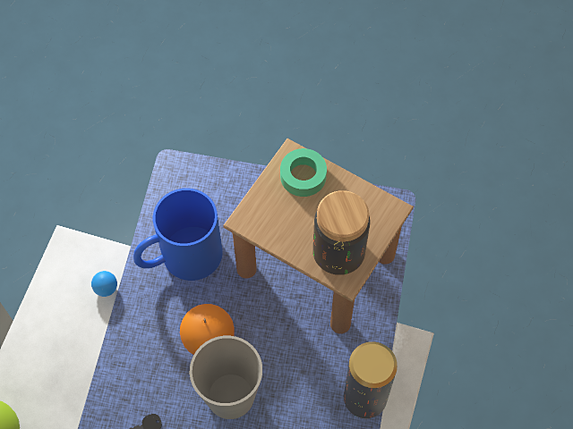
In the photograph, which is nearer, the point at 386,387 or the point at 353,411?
the point at 386,387

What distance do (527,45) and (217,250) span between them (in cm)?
131.5

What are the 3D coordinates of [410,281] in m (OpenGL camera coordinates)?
(0.253, -0.138, -2.067)

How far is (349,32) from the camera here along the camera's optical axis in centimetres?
234.7

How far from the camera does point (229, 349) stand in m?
1.180

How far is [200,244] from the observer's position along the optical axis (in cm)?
121.2

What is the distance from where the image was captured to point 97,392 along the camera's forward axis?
1233 mm

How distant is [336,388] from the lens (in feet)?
4.051

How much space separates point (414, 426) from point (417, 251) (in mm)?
369

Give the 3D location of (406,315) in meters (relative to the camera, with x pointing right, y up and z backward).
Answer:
(0.242, -0.203, -2.035)

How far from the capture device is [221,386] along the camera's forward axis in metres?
1.232

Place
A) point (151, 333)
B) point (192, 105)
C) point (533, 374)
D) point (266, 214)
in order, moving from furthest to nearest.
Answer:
point (192, 105), point (533, 374), point (151, 333), point (266, 214)

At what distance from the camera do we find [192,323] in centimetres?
121.1

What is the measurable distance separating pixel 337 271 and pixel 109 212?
1092 millimetres

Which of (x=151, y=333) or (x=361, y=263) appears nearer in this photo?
(x=361, y=263)

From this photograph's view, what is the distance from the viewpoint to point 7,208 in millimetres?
2144

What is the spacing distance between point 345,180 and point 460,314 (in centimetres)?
90.5
